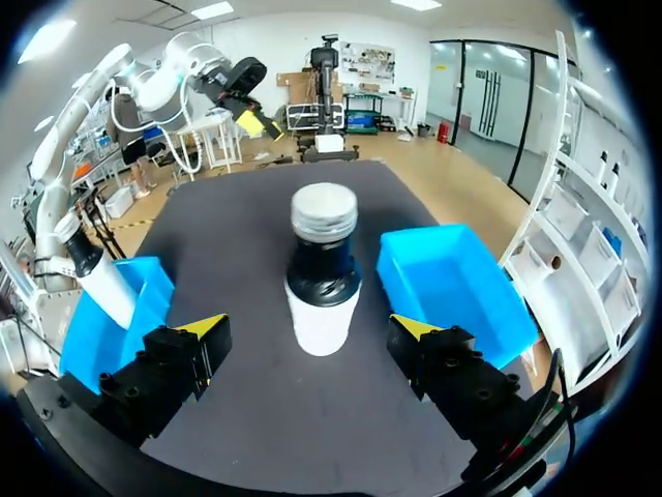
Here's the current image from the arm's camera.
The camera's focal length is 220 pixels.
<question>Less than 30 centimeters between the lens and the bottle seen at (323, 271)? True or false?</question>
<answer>True.</answer>
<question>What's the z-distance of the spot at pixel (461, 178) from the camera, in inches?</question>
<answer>Roughly 88.7 inches from the viewpoint.</answer>
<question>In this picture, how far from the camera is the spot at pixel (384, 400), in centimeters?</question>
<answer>It's 19.7 centimeters away.</answer>
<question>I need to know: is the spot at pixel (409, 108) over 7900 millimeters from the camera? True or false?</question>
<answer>False.</answer>
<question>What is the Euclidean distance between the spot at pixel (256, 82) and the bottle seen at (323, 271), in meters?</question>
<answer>About 0.380 meters, straight-line.</answer>
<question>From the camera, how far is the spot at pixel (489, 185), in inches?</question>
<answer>About 85.5 inches.</answer>
